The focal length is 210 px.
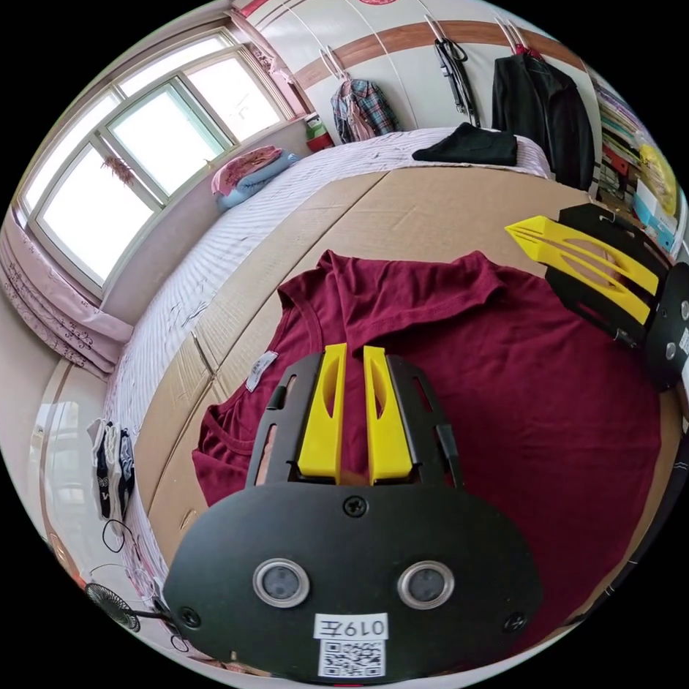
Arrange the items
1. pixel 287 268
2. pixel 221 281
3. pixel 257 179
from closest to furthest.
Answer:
pixel 287 268 → pixel 221 281 → pixel 257 179

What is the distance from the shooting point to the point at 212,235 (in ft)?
5.833

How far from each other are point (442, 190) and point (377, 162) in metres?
0.725

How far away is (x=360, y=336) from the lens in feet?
1.121

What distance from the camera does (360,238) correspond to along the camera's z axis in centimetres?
52.4

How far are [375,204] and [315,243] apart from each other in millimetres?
241

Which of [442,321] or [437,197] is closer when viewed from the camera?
[442,321]

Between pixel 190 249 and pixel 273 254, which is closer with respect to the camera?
pixel 273 254

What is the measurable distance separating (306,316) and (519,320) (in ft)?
1.332

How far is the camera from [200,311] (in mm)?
901

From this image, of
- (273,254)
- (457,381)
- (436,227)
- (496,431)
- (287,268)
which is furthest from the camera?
(273,254)

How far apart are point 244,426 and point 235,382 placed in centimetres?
12.7

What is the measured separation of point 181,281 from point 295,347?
1833 mm

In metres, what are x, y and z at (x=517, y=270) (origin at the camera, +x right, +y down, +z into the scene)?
(0.308, -0.133, 0.276)

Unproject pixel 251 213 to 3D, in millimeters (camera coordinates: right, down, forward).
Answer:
(-770, -1070, 1403)

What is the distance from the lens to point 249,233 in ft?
3.677

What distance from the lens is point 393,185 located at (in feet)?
2.045

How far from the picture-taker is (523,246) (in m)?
0.297

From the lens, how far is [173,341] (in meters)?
0.933

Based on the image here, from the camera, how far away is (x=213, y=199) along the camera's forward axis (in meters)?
2.113

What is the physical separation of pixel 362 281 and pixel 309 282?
14.1cm

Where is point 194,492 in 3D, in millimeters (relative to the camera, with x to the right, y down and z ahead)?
(-399, 387, 371)

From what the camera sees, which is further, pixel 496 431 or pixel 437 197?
pixel 437 197
